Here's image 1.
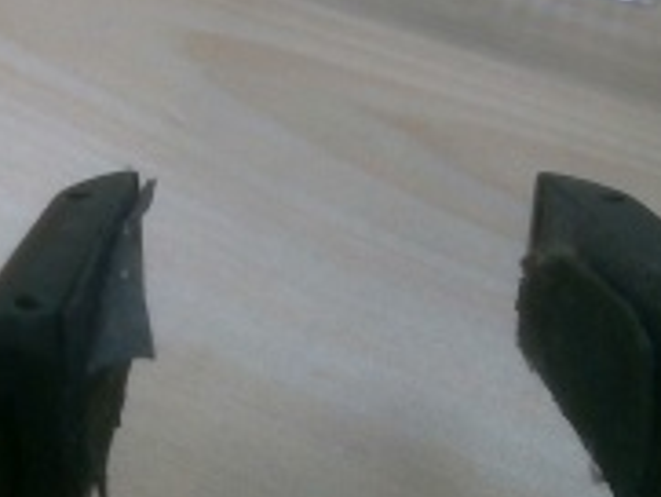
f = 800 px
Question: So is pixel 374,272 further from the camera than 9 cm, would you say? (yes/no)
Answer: yes

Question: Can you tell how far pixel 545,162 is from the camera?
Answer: about 17.1 cm

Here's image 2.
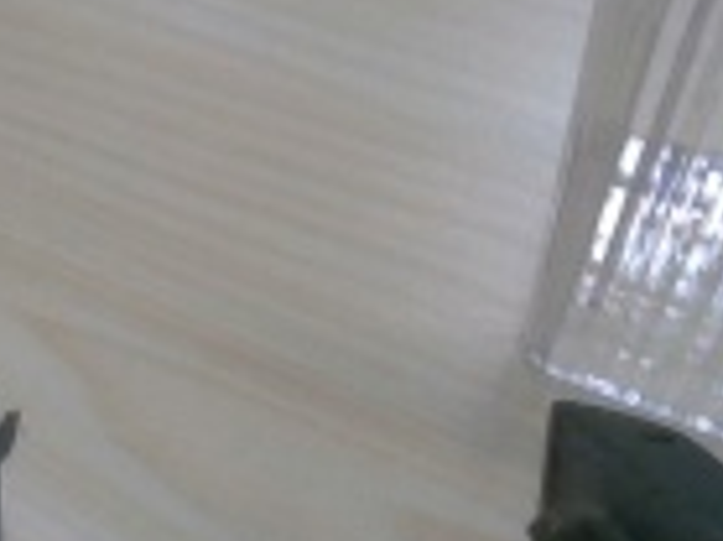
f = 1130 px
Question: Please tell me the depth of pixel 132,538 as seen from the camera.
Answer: about 18.8 cm

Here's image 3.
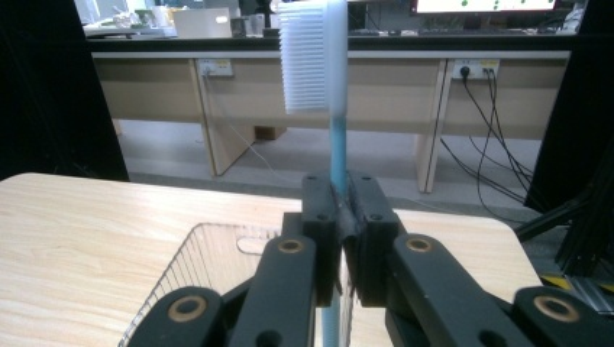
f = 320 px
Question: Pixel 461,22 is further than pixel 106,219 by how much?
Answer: about 108.5 cm

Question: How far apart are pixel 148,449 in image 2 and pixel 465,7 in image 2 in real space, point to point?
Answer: about 16.4 cm

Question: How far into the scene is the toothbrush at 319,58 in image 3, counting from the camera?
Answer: about 8.9 cm

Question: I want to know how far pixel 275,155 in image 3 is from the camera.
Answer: about 211.0 cm

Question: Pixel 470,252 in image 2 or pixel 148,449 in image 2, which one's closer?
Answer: pixel 148,449 in image 2

